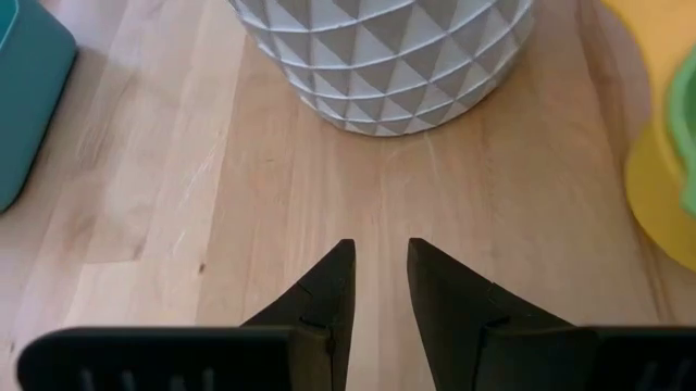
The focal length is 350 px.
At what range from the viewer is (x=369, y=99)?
13.9cm

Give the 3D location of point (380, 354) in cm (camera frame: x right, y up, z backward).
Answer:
(1.1, -6.0, -13.6)

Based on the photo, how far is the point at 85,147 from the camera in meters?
0.249

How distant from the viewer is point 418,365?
0.130m

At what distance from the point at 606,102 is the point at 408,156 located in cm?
8.3

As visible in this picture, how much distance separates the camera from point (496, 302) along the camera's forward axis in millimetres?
66

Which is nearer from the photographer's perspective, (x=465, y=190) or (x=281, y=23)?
(x=281, y=23)

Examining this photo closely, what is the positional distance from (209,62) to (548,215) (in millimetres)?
225

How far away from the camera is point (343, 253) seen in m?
0.094

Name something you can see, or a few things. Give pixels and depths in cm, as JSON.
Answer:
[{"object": "plant pot", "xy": [382, 60], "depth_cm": 11.9}]

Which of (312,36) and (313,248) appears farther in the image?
(313,248)

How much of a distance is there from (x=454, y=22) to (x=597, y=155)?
0.261 feet

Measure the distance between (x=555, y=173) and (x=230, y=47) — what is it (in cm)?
21.2

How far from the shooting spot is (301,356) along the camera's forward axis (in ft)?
0.135

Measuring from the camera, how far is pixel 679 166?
8.8cm

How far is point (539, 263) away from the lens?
0.129 metres

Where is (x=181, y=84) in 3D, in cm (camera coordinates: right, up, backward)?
(-11.6, 7.9, -24.0)
